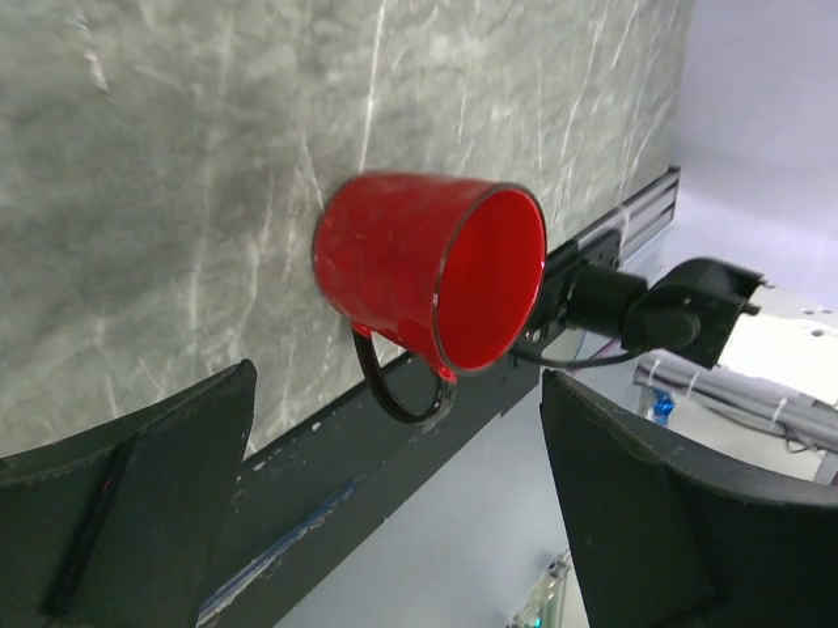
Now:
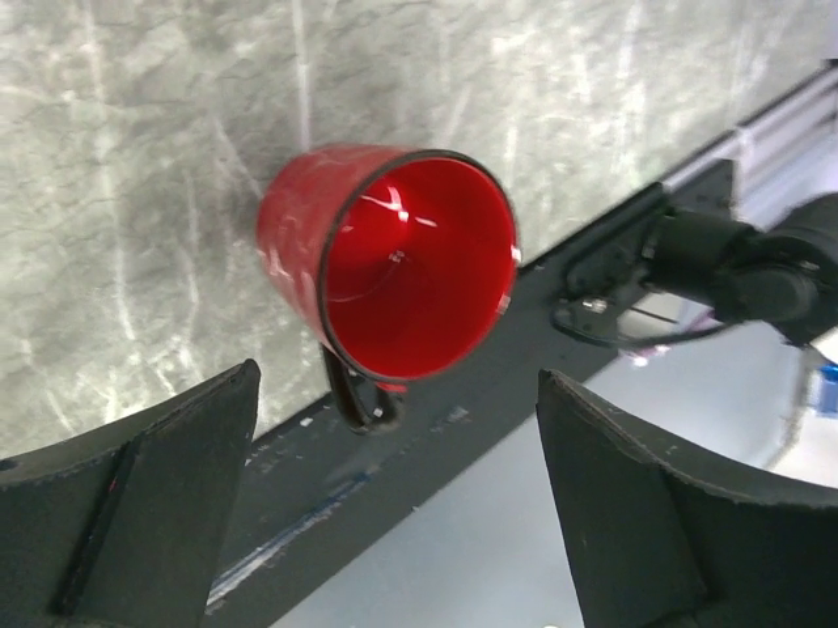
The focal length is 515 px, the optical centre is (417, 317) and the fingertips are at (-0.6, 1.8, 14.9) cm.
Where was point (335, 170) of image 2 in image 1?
[432, 190]
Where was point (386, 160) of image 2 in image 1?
[486, 187]
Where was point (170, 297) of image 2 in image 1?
[234, 290]
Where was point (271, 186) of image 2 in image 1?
[333, 199]
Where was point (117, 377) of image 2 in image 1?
[171, 366]
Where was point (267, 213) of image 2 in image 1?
[332, 222]
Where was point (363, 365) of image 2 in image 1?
[442, 353]
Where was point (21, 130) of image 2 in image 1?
[152, 110]
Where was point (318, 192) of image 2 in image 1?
[420, 205]
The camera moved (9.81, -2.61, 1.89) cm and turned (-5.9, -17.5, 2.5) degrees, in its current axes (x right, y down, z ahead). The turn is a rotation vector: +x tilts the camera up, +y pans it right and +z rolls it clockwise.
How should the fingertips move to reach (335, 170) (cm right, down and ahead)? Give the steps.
In image 1: (432, 190)
Lens distortion: small
Corrected for the turn = (432, 190) rotated by (5.9, 17.5, -2.5) degrees = (592, 118)
Shift in x = 592 - 335 = 257 px
Pixels from centre = 592 - 417 = 175 px
Depth = (focal length · move right - pixels from centre · move ahead) / shift = (515 · 9.81 - 175 · 1.89) / 257 = (5052.15 - 330.75) / 257 = 4721.4 / 257 = 18.4 cm
Right of the camera = (x - centre x) · depth / focal length = (335 - 417) · 18.4 / 515 = -2.9 cm
Down from the camera = (y - centre y) · depth / focal length = (170 - 317) · 18.4 / 515 = -5.3 cm
Offset = (right, down, depth) - fingertips = (-2.9, -5.3, 18.4) - (-0.6, 1.8, 14.9) = (-2.3, -7.1, 3.5) cm
If I closed now, would that point be between the fingertips? no
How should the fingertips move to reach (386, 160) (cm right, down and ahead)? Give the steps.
In image 1: (486, 187)
Lens distortion: small
Corrected for the turn = (486, 187) rotated by (5.9, 17.5, -2.5) degrees = (656, 106)
Shift in x = 656 - 386 = 270 px
Pixels from centre = 656 - 417 = 239 px
Depth = (focal length · move right - pixels from centre · move ahead) / shift = (515 · 9.81 - 239 · 1.89) / 270 = (5052.15 - 451.71) / 270 = 4600.44 / 270 = 17.0 cm
Right of the camera = (x - centre x) · depth / focal length = (386 - 417) · 17.0 / 515 = -1.0 cm
Down from the camera = (y - centre y) · depth / focal length = (160 - 317) · 17.0 / 515 = -5.2 cm
Offset = (right, down, depth) - fingertips = (-1.0, -5.2, 17.0) - (-0.6, 1.8, 14.9) = (-0.4, -7.0, 2.1) cm
If I closed now, would that point be between the fingertips? no
